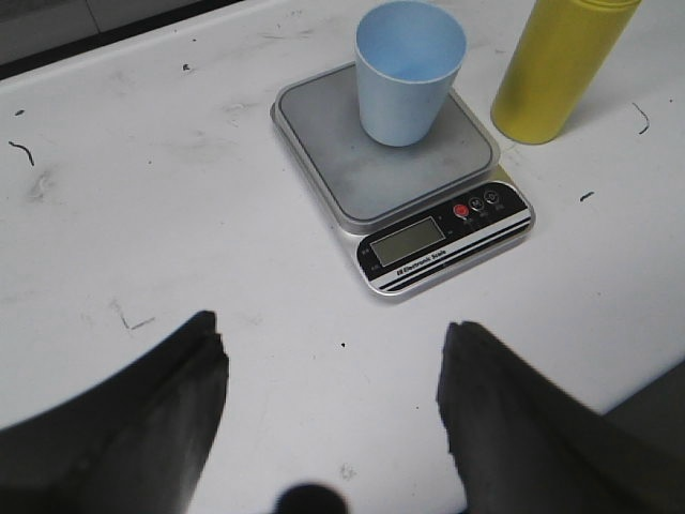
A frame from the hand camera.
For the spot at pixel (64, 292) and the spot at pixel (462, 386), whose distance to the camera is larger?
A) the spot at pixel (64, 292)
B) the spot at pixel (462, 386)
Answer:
A) the spot at pixel (64, 292)
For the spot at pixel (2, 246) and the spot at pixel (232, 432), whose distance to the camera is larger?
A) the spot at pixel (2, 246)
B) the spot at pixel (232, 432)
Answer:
A) the spot at pixel (2, 246)
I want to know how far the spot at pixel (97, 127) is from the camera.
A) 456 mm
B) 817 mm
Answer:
A) 456 mm
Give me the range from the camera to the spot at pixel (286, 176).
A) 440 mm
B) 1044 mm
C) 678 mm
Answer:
A) 440 mm
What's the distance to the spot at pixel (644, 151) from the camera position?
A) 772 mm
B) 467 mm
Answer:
B) 467 mm
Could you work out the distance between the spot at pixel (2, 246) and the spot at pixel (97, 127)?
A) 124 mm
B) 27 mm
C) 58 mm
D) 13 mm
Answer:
A) 124 mm
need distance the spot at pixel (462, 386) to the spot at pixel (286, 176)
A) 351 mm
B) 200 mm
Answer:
A) 351 mm
